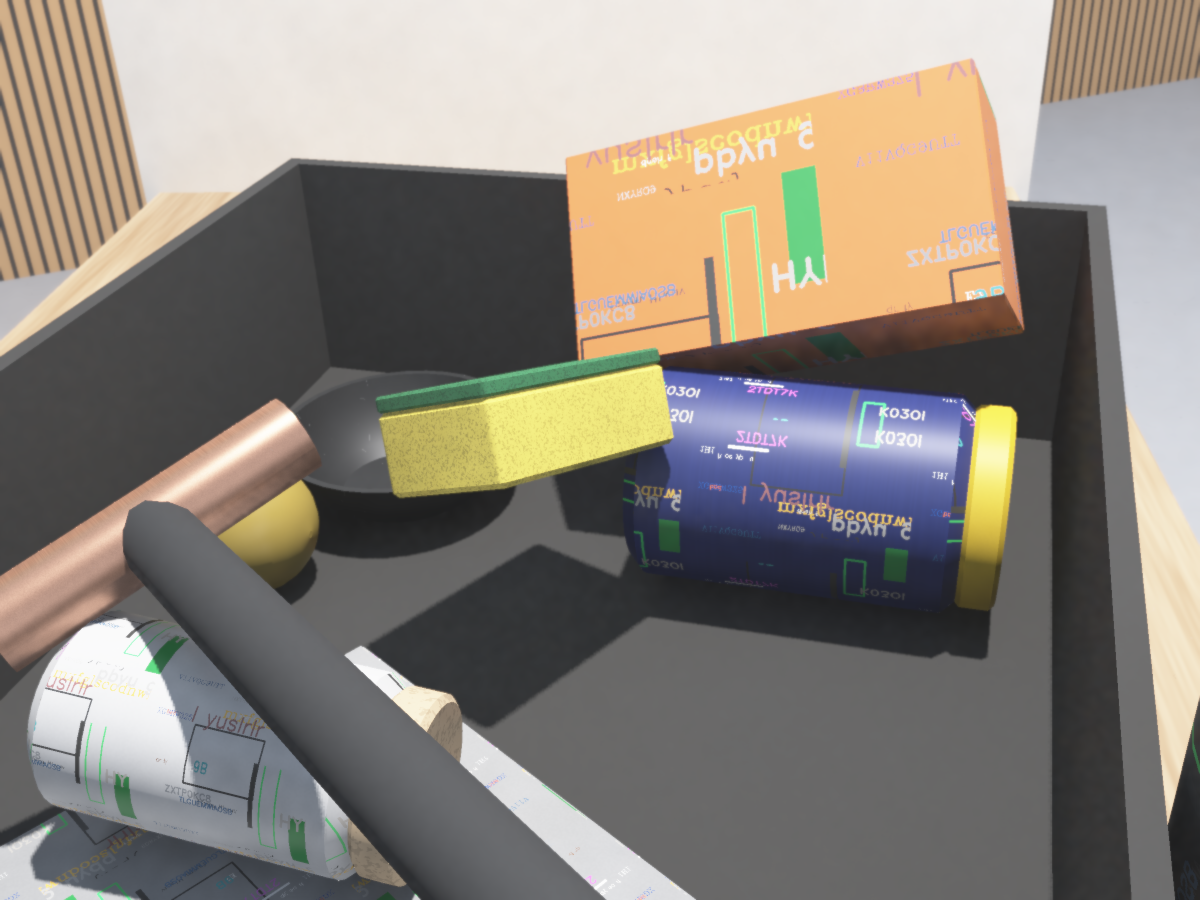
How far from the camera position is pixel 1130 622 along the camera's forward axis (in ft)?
1.115

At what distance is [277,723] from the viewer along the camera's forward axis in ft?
1.025

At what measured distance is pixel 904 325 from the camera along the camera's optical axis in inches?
20.34

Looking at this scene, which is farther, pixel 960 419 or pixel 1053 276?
pixel 1053 276

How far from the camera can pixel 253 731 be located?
37.6cm

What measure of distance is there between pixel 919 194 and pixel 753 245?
0.217ft

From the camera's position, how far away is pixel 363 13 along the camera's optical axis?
0.935 metres

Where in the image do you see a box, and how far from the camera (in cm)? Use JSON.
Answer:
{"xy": [800, 231], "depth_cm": 51.9}

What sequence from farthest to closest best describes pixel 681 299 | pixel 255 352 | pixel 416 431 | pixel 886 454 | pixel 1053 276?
pixel 255 352 → pixel 1053 276 → pixel 681 299 → pixel 886 454 → pixel 416 431

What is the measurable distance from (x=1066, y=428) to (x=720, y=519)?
165 mm

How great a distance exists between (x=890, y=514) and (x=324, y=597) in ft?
0.773

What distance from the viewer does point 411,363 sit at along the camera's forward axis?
2.386ft

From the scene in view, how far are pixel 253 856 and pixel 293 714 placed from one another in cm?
10.5

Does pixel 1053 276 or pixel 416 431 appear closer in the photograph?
pixel 416 431

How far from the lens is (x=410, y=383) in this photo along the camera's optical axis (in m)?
0.657

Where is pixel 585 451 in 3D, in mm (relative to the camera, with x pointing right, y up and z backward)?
(-5, -1, -464)

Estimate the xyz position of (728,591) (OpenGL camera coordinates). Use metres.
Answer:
(0.053, -0.058, -0.551)

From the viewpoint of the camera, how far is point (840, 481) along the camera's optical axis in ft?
1.616
